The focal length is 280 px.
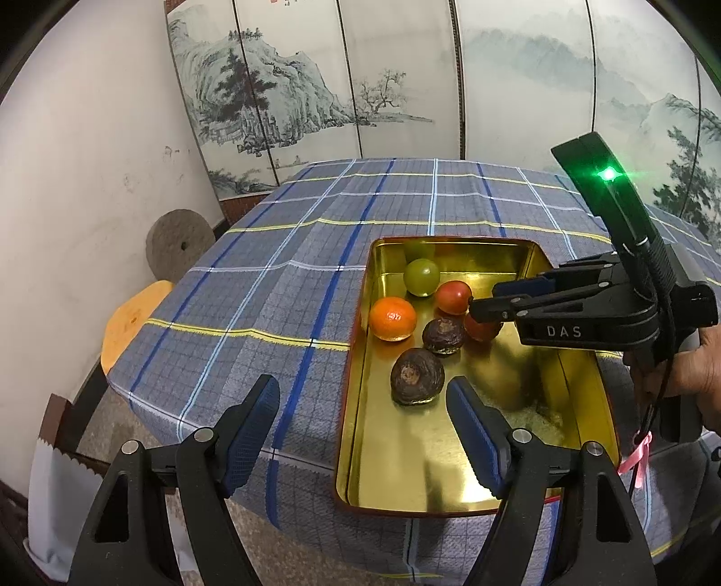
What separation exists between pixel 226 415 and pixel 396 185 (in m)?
0.498

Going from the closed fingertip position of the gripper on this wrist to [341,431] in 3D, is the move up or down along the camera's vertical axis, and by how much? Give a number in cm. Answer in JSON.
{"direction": "down", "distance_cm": 3.4}

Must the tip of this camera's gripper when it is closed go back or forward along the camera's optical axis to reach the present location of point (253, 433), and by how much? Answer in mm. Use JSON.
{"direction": "back", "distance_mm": 45}

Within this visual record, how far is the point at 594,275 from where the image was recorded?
144mm

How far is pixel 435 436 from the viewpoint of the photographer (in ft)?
0.576

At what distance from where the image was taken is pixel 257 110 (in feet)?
3.427

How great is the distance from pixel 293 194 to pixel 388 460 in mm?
512

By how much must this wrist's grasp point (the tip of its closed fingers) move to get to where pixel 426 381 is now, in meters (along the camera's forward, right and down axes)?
(0.051, 0.045, 0.017)

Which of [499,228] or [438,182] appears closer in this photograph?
[499,228]

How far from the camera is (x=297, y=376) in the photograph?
0.746 feet

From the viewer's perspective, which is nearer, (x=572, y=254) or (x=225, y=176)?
(x=572, y=254)

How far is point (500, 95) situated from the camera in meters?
0.626

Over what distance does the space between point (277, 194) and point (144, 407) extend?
47.8 cm

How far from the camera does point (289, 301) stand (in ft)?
0.960

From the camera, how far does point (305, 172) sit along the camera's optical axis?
2.035 feet

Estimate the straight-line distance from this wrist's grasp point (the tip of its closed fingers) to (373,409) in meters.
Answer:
0.079

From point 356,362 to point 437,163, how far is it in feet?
1.851

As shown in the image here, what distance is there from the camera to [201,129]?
1.158 m

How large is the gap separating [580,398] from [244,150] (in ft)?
5.319

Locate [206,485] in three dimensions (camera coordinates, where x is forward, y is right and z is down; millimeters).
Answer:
(52, -40, 47)

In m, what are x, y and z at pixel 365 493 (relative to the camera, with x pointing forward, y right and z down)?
(0.153, 0.003, 0.124)

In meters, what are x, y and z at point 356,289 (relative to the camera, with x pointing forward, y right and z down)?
(0.295, -0.005, -0.017)

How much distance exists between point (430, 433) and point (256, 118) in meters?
1.477

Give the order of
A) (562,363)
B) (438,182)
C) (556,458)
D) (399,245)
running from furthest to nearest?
(438,182)
(399,245)
(562,363)
(556,458)

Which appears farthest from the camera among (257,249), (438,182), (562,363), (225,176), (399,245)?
(225,176)

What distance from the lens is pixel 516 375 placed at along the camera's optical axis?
0.197 meters

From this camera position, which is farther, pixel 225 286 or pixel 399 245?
pixel 225 286
